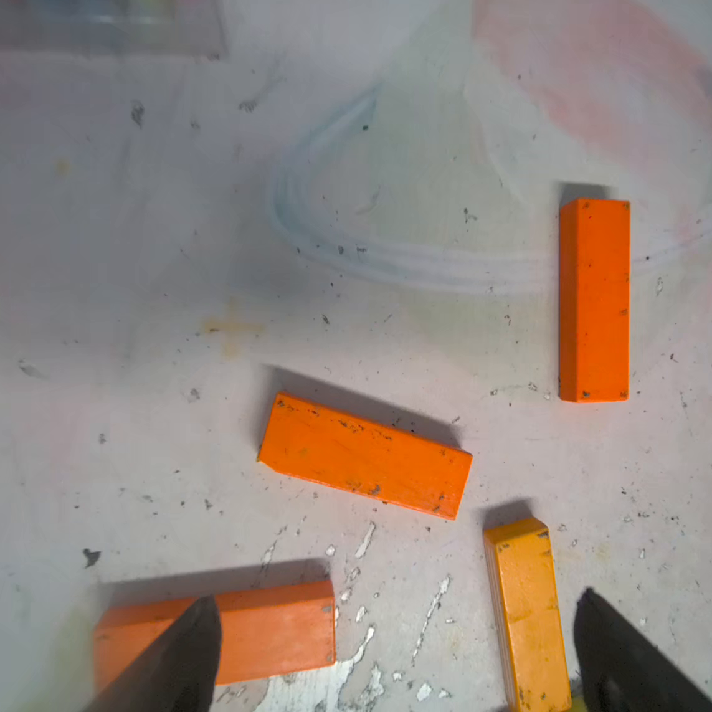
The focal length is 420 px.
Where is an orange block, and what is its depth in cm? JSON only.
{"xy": [341, 451], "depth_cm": 17.4}
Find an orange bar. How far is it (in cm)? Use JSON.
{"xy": [519, 557], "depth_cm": 19.5}
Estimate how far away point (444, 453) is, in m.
0.184
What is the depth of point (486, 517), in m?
0.205
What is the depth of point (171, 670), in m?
0.072
